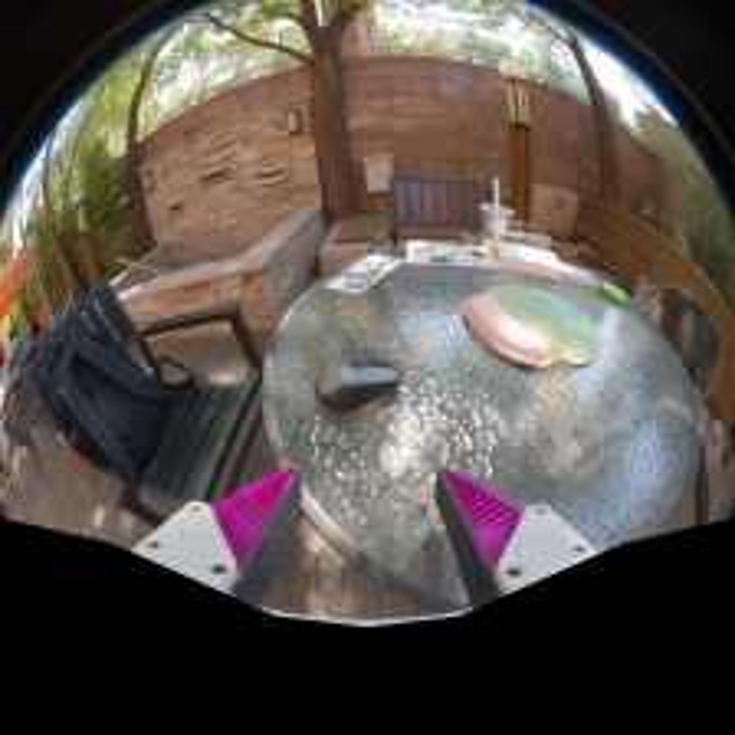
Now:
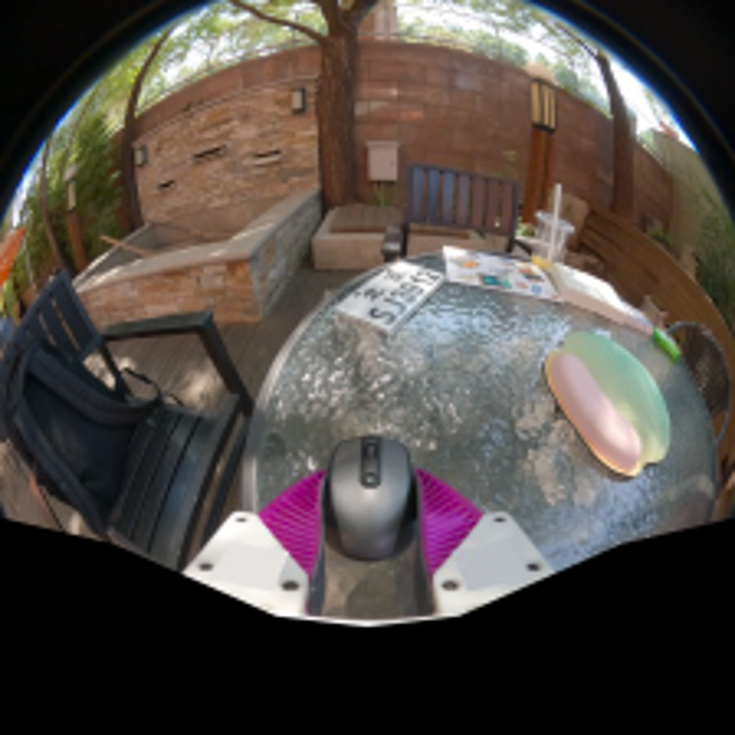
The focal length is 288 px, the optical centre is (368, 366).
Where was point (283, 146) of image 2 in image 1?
[284, 166]
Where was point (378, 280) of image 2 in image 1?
[355, 267]
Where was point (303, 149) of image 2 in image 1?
[303, 168]
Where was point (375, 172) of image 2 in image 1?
[372, 185]
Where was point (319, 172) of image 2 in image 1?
[320, 188]
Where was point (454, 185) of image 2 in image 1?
[432, 191]
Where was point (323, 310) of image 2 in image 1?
[315, 287]
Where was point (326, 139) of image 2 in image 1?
[323, 157]
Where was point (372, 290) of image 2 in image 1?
[349, 273]
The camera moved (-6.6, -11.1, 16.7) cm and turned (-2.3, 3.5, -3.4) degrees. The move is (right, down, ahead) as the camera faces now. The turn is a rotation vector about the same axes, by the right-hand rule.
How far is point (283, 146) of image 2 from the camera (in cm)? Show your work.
Same point in image 1: (284, 166)
Lens distortion: too large to triangulate
Depth by eye ≈ 222.4 cm
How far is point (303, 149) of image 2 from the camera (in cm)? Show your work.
Same point in image 1: (303, 168)
Lens distortion: too large to triangulate
Depth by eye ≈ 226.9 cm
